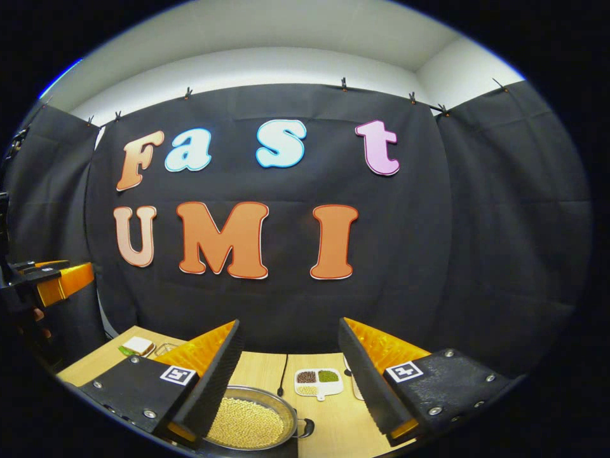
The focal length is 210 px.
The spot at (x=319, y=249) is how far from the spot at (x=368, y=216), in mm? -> 226 millimeters
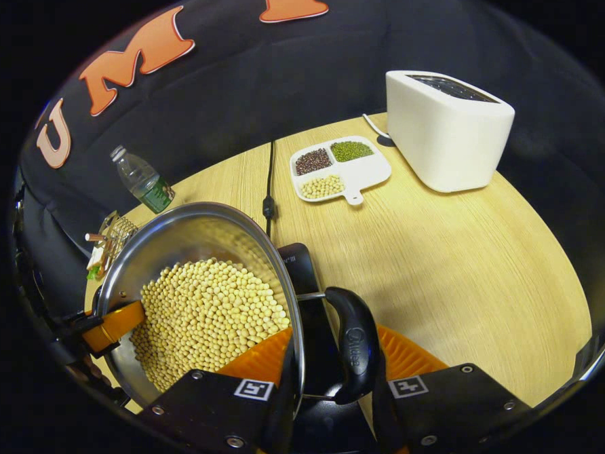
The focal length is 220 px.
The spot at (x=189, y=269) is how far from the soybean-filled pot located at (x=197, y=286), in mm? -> 28 millimeters
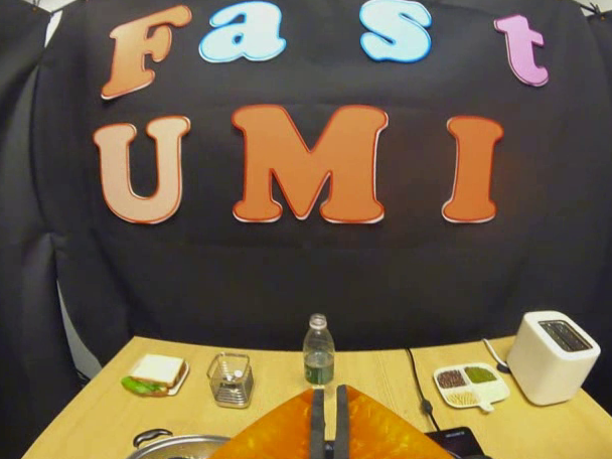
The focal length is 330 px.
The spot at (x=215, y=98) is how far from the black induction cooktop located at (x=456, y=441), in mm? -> 935 millimeters
